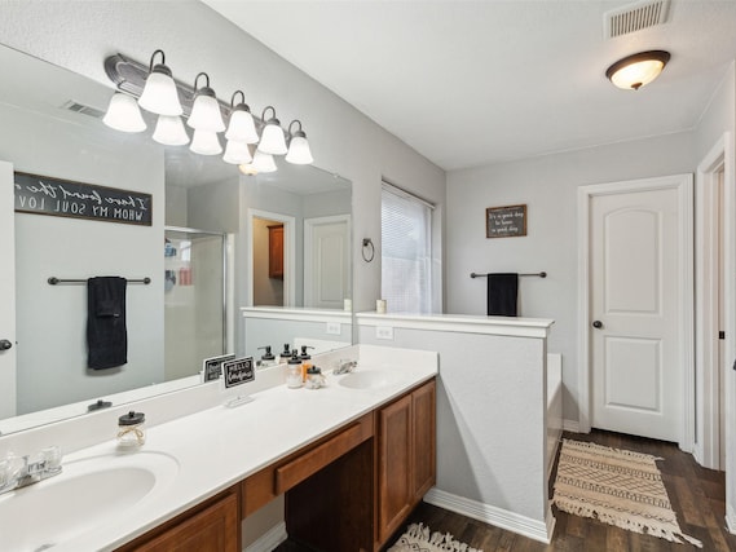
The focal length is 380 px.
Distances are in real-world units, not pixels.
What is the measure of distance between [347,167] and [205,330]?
1.35 metres

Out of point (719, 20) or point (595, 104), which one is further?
point (595, 104)

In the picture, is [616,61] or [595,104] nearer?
[616,61]

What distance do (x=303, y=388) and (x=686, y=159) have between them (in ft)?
10.8

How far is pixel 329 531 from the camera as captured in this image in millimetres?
1796

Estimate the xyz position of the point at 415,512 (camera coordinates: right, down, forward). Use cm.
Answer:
(27, 137, 219)

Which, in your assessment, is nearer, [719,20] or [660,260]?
[719,20]

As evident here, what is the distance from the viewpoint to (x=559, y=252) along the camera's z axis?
3387mm

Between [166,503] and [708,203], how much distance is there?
140 inches

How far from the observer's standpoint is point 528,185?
139 inches

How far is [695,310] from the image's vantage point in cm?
290

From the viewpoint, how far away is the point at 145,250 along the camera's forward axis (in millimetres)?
1362

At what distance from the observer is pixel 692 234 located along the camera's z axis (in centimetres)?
291

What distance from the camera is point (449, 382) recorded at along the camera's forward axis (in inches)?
87.3

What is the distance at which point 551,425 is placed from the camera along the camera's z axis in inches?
94.9

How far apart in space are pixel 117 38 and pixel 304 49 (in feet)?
2.90

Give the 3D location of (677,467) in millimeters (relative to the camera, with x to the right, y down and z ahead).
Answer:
(2171, 1346, 2703)

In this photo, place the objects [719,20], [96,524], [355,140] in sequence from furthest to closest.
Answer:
[355,140] → [719,20] → [96,524]

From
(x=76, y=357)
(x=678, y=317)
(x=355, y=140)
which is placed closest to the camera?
(x=76, y=357)

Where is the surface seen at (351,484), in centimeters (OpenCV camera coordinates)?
(-8, 95, 173)

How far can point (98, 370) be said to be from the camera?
1.23m

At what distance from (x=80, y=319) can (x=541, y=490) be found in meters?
2.21

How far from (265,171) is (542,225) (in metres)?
2.62
